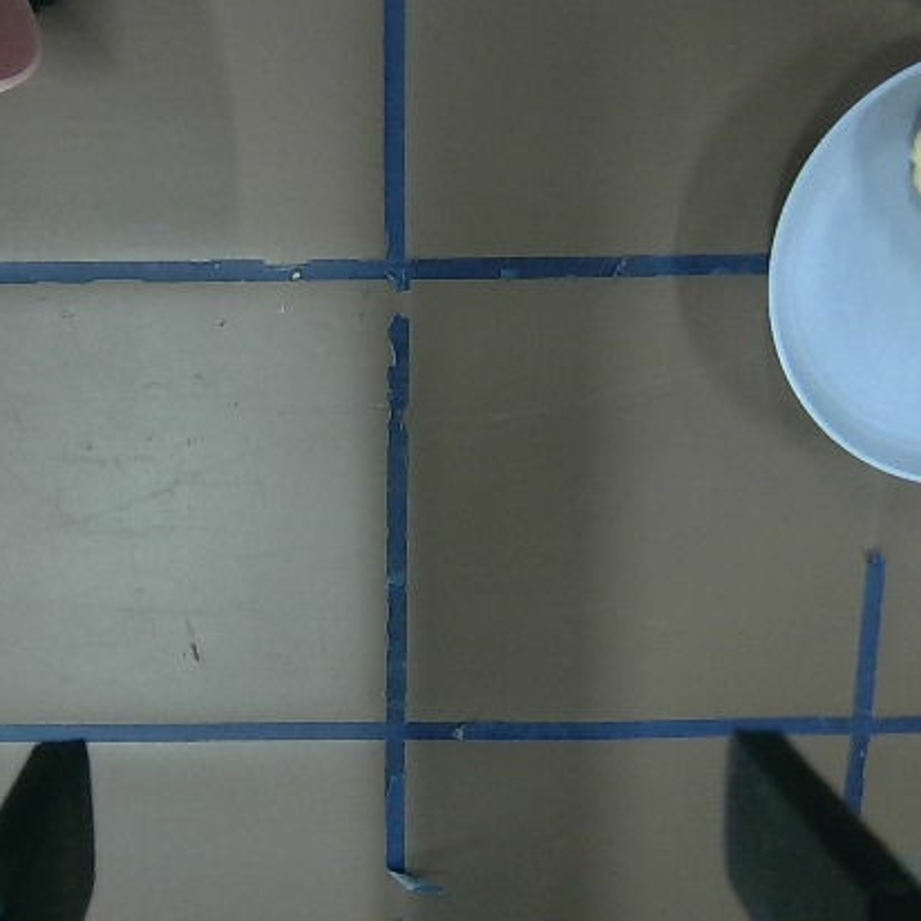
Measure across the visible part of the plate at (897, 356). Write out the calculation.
Real span ~ 18.3 cm
Edges: (898, 74), (898, 475)
Apparent span = 475 - 74 = 401 px
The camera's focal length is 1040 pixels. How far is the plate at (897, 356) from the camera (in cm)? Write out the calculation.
Depth = focal length * real span / apparent span = 1040 * 18.3 / 401 = 47.5 cm
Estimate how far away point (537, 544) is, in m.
0.521
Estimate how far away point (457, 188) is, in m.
0.486
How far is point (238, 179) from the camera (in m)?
0.485
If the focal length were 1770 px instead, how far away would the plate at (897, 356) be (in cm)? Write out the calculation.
Depth = focal length * real span / apparent span = 1770 * 18.3 / 401 = 80.8 cm
